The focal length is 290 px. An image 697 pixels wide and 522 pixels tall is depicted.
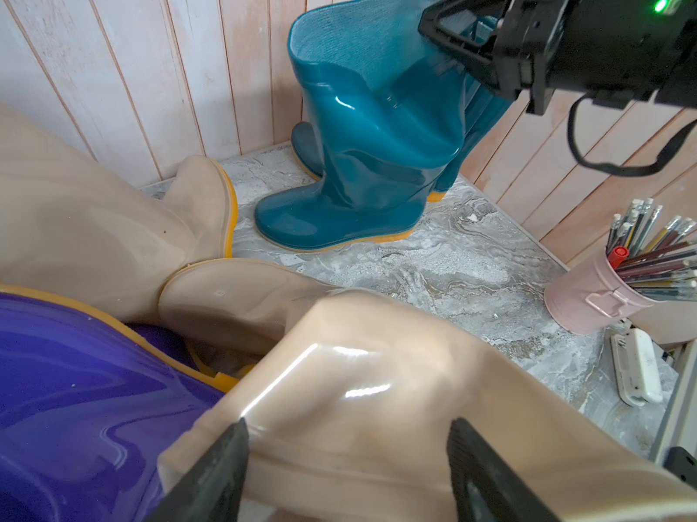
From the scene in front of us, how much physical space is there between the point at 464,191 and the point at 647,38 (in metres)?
0.444

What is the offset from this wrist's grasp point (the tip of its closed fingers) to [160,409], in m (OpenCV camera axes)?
(-0.101, 0.022, 0.061)

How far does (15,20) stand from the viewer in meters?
0.288

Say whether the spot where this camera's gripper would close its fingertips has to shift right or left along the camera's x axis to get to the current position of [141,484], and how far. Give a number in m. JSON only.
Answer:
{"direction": "left", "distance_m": 0.092}

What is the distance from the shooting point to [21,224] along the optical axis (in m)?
0.183

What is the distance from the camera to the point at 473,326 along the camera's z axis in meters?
0.426

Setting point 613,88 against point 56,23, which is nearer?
point 613,88

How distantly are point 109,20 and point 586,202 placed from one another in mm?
751

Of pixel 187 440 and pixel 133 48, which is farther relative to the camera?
pixel 133 48

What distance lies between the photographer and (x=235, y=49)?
1.397 feet

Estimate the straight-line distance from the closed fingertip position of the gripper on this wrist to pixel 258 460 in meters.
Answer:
0.036

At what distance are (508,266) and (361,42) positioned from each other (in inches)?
15.85

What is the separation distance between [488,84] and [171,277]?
297 mm

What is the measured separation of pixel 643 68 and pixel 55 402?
335 mm

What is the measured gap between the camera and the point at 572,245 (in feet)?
1.928

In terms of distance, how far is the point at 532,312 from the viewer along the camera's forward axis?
463 millimetres

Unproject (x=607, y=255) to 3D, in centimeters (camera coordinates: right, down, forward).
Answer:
(35.1, -0.6, 39.6)

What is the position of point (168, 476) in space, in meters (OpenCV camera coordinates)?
(-0.052, 0.058, 0.083)

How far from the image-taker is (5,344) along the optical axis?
0.138m

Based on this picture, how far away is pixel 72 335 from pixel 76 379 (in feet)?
0.078

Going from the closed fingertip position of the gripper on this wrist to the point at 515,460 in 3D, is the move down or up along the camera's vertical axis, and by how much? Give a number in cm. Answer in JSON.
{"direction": "down", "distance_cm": 2.9}

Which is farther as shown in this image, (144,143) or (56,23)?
(144,143)

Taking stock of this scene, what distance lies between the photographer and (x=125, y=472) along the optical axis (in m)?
0.129

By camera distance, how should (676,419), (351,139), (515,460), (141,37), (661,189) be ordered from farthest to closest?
(661,189)
(676,419)
(141,37)
(351,139)
(515,460)

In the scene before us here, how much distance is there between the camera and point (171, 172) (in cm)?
47.9

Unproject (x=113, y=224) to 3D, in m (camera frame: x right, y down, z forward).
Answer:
(-0.188, -0.027, 0.235)

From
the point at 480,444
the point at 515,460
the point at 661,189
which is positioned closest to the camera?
the point at 480,444
